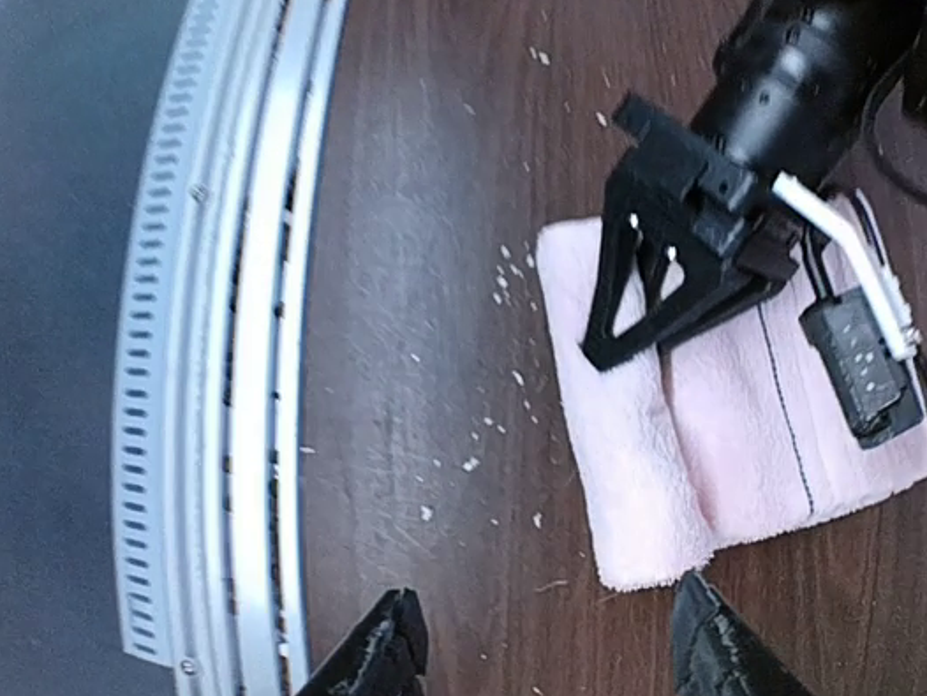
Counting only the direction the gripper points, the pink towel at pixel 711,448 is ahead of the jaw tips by 5.5 in.
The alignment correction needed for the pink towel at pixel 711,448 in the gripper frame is 2.8 in right and 2.8 in down.
